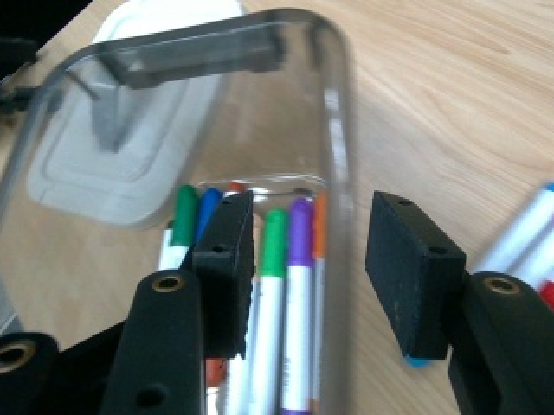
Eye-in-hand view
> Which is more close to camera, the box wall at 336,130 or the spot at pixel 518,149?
The box wall at 336,130.
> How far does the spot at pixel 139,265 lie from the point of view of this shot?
Around 29.1 centimetres.
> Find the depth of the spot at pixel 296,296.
Around 22.8 centimetres.
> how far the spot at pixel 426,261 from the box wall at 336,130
Around 7.7 centimetres.
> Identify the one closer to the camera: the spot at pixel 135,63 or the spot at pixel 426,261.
The spot at pixel 426,261.
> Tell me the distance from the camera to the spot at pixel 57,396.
Around 5.4 centimetres.
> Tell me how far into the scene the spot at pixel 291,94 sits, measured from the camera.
Around 20.8 centimetres.
